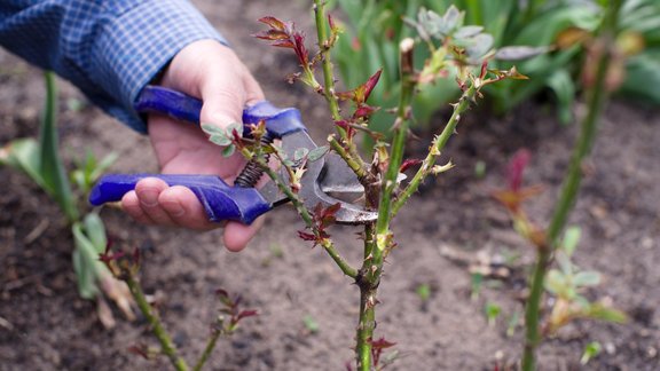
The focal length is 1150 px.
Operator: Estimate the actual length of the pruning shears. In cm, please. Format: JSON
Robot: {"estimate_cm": 18.6}
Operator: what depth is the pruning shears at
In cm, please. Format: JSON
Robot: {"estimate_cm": 82.2}
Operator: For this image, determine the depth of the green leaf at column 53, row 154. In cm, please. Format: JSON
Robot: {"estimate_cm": 107.8}
